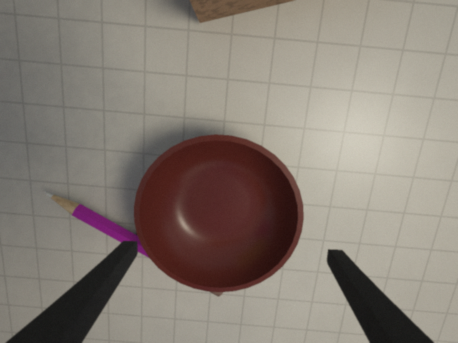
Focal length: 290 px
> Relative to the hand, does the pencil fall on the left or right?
left
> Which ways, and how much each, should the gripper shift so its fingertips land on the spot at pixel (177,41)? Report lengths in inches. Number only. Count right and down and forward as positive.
[-1.2, -3.3, 3.0]
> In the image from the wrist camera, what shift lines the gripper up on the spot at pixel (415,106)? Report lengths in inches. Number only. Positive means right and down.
[4.1, -1.9]
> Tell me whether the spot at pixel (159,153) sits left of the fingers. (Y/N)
Y
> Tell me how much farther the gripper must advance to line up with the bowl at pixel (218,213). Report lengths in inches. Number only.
3.0
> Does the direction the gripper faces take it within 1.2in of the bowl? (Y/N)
Y
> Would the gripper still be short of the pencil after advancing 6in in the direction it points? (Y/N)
N
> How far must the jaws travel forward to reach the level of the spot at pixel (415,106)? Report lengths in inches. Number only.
3.1
